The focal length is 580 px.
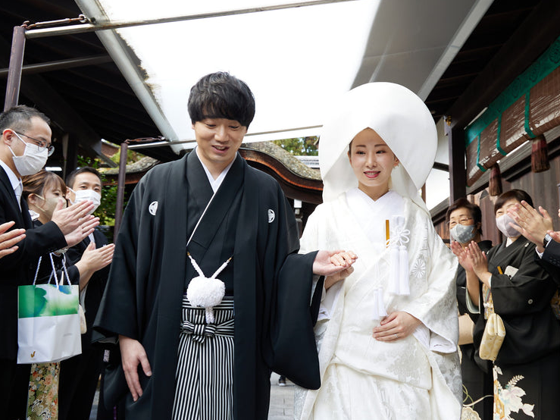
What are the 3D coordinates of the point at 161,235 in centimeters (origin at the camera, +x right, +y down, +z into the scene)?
(-54, 12, 266)

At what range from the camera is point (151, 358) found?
2.53m

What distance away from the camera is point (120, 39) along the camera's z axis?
434 centimetres

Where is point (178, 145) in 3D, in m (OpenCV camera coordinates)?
(-1.55, -0.98, 8.81)

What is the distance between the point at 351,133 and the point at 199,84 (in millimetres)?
865

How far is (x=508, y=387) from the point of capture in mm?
3789

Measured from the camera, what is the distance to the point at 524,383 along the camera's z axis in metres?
3.71

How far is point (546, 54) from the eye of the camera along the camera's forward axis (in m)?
5.19

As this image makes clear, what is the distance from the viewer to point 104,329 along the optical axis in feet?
8.27

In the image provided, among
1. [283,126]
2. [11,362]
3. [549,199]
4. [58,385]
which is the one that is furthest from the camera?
[283,126]

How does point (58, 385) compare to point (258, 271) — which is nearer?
point (258, 271)

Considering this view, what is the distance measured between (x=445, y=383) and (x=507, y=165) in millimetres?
4646

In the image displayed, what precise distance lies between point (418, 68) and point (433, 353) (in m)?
3.31

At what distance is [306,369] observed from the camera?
2589 mm

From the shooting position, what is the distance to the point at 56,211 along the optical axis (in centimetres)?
355

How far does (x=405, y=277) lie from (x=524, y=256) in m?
1.52

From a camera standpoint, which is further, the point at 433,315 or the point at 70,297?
the point at 70,297

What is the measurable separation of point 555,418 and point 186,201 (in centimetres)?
268

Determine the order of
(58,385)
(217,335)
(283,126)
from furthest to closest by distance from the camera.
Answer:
1. (283,126)
2. (58,385)
3. (217,335)

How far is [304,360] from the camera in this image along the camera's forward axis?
2590 millimetres

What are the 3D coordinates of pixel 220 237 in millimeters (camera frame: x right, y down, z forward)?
(-277, 127, 2685)

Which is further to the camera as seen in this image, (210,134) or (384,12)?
(384,12)

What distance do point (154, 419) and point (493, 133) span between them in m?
5.57
